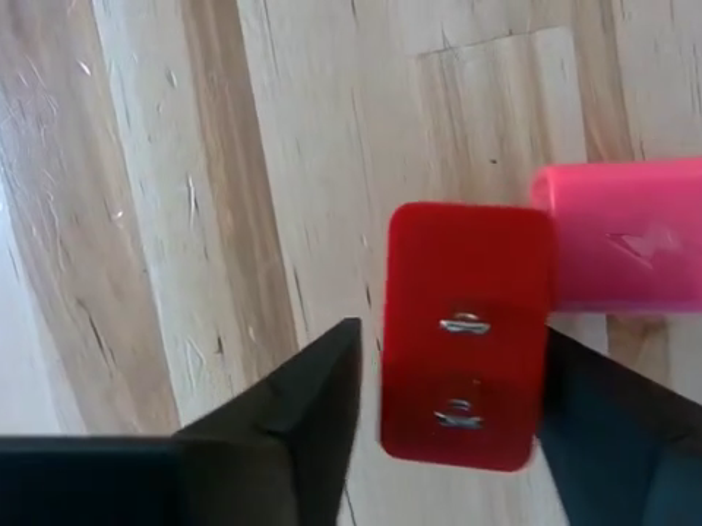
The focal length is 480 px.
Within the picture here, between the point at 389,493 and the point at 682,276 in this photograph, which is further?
the point at 389,493

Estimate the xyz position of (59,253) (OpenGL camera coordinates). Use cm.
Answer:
(-9.1, 0.3, -15.8)

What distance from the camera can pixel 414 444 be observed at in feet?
0.261

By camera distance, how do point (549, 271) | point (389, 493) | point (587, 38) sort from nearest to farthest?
point (549, 271), point (587, 38), point (389, 493)

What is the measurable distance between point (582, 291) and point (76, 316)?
0.493 ft

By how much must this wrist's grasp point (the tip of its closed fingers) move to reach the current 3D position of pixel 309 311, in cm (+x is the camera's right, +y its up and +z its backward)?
(-3.3, 0.6, -3.3)

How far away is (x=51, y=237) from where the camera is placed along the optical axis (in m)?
0.158

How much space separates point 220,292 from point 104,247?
0.040 meters

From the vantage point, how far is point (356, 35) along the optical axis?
0.129 metres

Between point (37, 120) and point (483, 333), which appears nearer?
point (483, 333)

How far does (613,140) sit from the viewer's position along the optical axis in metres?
0.116

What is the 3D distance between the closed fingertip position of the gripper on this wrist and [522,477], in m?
0.056

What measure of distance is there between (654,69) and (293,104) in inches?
3.76

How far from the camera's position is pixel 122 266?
0.502 ft

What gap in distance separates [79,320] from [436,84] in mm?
132

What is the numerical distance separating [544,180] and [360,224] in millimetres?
53

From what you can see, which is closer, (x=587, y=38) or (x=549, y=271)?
(x=549, y=271)

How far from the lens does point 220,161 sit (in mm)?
142

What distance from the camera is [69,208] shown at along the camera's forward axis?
155 mm

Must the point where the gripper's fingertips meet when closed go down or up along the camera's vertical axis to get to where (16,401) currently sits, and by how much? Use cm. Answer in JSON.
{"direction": "down", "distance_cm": 2.6}

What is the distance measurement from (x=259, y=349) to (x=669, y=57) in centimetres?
13.7

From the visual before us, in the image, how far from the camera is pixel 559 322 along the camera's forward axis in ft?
0.406

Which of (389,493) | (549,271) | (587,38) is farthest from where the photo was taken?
(389,493)

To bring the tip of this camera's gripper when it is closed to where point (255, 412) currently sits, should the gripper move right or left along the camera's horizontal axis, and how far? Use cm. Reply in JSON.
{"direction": "left", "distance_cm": 3.4}

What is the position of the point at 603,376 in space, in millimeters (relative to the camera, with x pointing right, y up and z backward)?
(41, -18, -73)

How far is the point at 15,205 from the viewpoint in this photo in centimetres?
15.9

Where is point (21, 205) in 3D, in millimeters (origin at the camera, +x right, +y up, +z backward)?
(-103, 18, -159)
